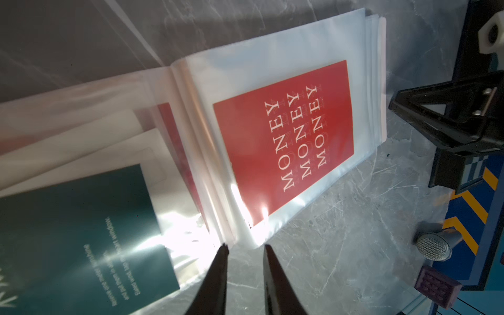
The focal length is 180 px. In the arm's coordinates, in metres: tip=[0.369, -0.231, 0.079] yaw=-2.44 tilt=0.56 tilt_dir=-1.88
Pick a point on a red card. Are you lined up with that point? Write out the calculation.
Red card: at (286, 125)
Where the gripper would land: (222, 219)
Offset right in the picture ≈ 0.056 m
Offset up in the picture ≈ 0.063 m
Picture right, in the arm's axes = (cos(yaw), sin(yaw)) = (cos(-2.44), sin(-2.44)) = (-0.764, -0.645)
Picture up, in the arm's axes = (-sin(yaw), cos(yaw)) = (0.645, -0.764)
Move = offset right × picture right + offset up × picture up = 0.056 × (-0.764, -0.645) + 0.063 × (0.645, -0.764) = (-0.002, -0.084) m
New position = tip + move = (0.369, -0.231) + (-0.002, -0.084) = (0.367, -0.315) m
Distance to move = √((-0.002)² + (-0.084)²) = 0.084 m
Lined up (within 0.02 m)? 0.084 ≥ 0.02, so no
